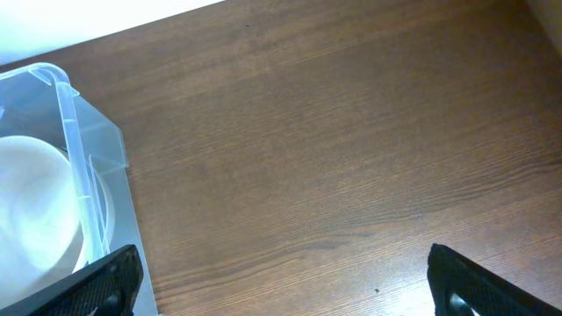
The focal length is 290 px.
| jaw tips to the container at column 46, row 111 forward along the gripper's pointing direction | 250 millimeters. |
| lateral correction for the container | Left. |
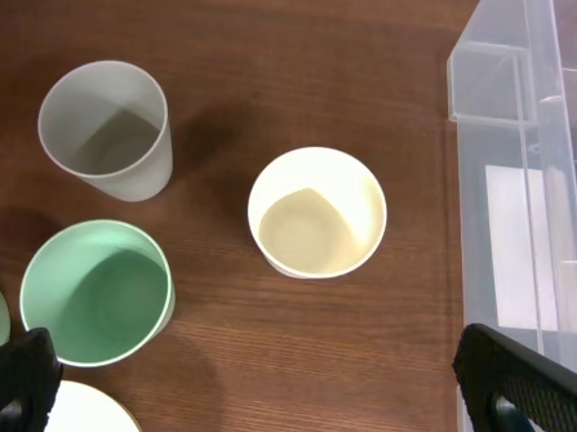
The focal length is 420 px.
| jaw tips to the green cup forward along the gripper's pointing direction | 161 millimeters. |
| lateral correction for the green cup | Left. |
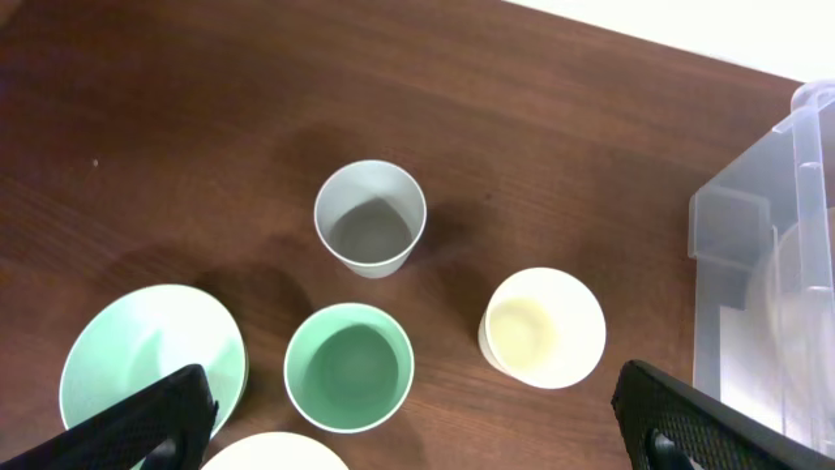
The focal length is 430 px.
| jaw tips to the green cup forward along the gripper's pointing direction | 186 millimeters. |
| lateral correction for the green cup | Left. |
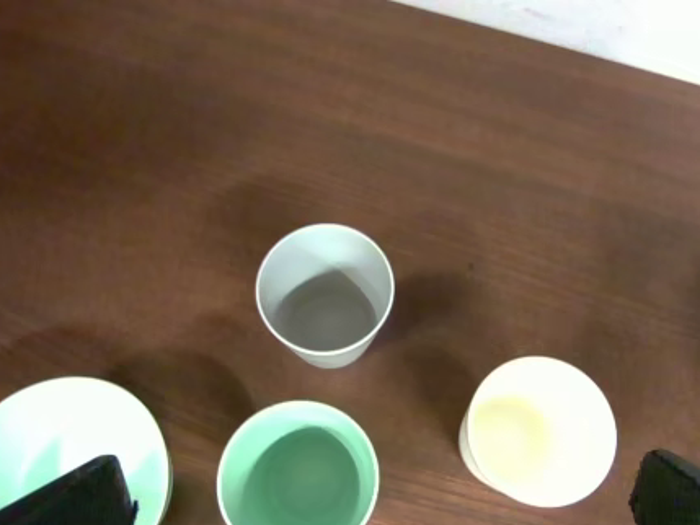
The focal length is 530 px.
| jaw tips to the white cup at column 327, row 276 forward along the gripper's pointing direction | 256 millimeters. |
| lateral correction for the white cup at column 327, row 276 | Left. |
